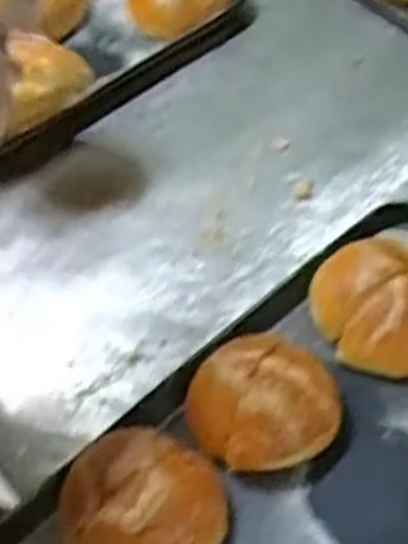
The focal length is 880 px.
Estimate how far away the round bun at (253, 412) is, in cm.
73.3
